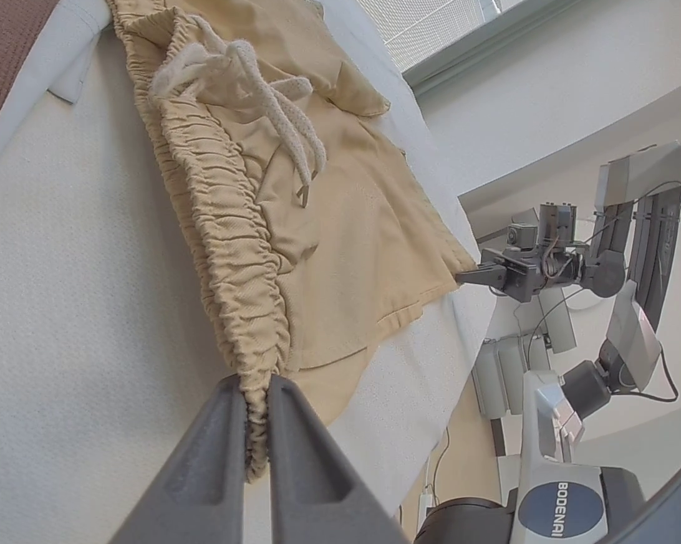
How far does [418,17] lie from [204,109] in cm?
197.8

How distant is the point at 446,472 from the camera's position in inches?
66.90

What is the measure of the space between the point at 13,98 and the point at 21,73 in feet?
0.036

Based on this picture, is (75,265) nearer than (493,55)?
Yes

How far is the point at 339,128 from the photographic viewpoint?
0.309 m

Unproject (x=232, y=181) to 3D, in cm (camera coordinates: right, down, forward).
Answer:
(-3.5, -2.9, 9.8)

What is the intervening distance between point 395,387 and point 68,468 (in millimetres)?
238

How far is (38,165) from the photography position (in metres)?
0.074

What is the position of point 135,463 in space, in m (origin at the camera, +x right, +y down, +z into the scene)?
(-0.059, 0.064, 0.082)

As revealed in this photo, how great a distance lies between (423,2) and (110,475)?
2.042 metres

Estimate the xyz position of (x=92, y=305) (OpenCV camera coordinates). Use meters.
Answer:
(-0.076, 0.014, 0.083)

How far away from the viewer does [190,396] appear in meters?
0.107

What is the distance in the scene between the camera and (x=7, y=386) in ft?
0.178

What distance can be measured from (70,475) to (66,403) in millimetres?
22

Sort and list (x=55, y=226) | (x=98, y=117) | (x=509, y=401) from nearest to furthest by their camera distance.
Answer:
1. (x=55, y=226)
2. (x=98, y=117)
3. (x=509, y=401)

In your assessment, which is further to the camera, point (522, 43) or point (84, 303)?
point (522, 43)

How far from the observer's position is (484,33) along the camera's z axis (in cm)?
164.2

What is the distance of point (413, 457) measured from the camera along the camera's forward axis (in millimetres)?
284

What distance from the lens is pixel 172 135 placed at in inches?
3.43

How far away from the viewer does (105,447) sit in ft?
0.246

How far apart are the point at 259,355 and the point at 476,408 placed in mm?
2767

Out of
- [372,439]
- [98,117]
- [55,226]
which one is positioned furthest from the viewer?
[372,439]
